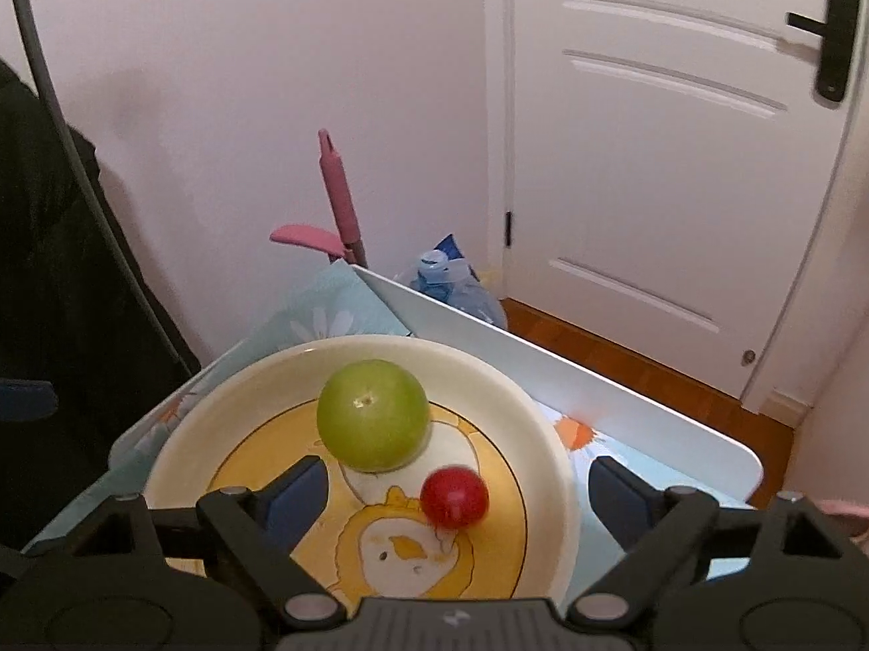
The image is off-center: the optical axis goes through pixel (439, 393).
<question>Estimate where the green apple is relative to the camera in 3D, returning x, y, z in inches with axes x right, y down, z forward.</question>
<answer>(-1.4, 1.2, 8.3)</answer>
